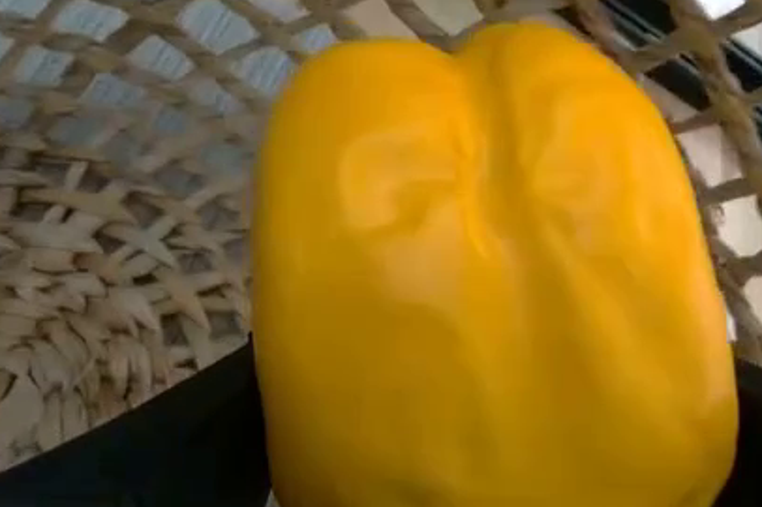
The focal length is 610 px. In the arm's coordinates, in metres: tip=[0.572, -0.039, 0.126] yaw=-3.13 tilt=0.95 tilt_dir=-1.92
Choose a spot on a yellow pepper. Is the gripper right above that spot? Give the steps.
Yellow pepper: at (494, 265)
Where the gripper would land: (481, 351)
Offset right in the image ≈ -0.019 m (measured in the arm's xy plane; from this camera angle, the point appears right of the landing spot)
Offset up in the image ≈ -0.003 m
Image right, in the arm's axes = (cos(yaw), sin(yaw)) = (cos(-3.13), sin(-3.13)) = (-1.000, -0.012)
Image up, in the arm's axes = (-sin(yaw), cos(yaw)) = (0.012, -1.000)
Move = offset right × image right + offset up × image up = -0.019 × (-1.000, -0.012) + (-0.003) × (0.012, -1.000) = (0.019, 0.003) m
Goal = tip + move = (0.572, -0.039) + (0.019, 0.003) = (0.591, -0.036) m
Length of the move = √(0.019² + 0.003²) = 0.019 m
Lined up (within 0.02 m)? 0.019 < 0.02, so yes
